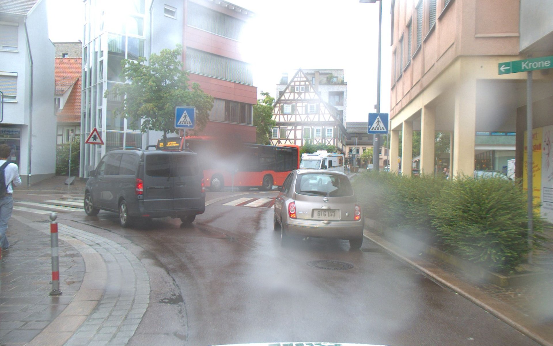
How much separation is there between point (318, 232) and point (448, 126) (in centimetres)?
1253

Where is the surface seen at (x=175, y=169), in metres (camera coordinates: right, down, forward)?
(-2.56, -0.01, 11.23)

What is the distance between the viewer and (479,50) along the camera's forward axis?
944 cm

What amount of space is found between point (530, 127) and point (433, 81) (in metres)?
2.98

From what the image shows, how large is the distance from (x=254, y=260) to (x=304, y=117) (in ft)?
173

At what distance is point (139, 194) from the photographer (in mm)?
10793

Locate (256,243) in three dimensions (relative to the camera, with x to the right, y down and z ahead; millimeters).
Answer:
(-500, 1423, 9513)

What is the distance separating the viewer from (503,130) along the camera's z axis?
818 inches

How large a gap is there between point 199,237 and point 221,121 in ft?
81.7

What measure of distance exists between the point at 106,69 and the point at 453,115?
22.1 metres

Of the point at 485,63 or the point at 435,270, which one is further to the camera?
the point at 485,63

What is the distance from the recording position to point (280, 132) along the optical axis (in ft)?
200

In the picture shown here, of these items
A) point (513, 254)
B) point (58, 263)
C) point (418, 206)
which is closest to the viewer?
point (58, 263)

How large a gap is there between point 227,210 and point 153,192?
5484 millimetres

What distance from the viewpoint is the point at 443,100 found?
40.4 ft

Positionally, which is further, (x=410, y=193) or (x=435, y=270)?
(x=410, y=193)

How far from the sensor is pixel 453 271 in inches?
276

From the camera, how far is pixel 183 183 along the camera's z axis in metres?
11.3

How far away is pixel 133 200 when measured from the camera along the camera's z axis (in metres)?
10.9

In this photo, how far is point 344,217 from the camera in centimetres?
866

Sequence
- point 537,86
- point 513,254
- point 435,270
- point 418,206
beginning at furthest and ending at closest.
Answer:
1. point 537,86
2. point 418,206
3. point 435,270
4. point 513,254

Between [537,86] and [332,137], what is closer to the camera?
[537,86]

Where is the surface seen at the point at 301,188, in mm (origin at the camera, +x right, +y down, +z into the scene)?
(384, 321, 8813)
